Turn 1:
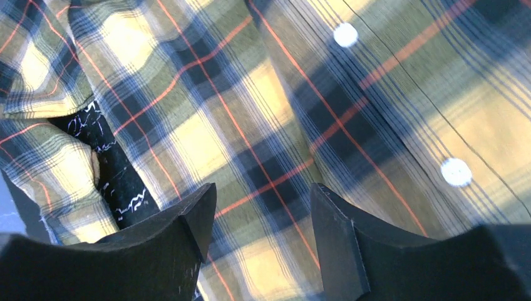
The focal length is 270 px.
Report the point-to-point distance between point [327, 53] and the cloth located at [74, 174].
294mm
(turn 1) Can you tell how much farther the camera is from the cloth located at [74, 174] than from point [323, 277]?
180mm
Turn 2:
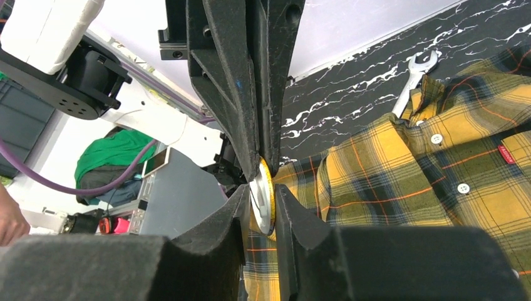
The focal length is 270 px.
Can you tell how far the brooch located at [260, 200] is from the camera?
139mm
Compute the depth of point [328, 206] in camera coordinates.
431mm
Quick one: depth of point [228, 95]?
144mm
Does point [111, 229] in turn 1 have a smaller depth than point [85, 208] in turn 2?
Yes
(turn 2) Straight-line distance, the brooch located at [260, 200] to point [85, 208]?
1343mm
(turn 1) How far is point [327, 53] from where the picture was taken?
173mm
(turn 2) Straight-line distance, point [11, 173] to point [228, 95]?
2253mm
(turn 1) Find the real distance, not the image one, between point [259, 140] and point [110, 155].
196mm
